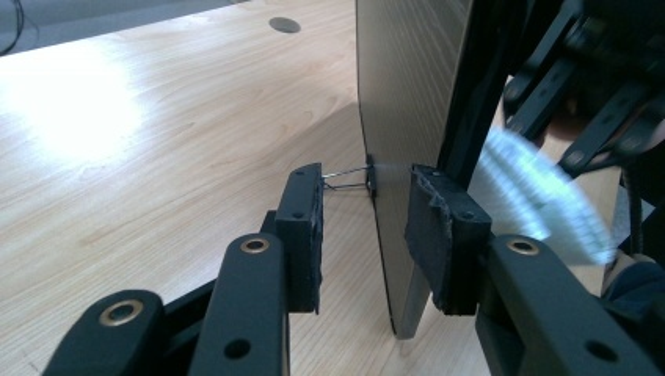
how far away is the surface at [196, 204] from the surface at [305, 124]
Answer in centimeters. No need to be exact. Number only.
15
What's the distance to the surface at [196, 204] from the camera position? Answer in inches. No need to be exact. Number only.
11
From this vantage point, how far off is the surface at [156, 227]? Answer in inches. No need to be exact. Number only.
10
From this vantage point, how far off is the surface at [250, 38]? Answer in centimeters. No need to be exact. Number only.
48
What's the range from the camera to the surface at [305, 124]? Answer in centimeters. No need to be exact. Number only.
38
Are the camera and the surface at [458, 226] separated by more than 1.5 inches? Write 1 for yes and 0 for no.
1
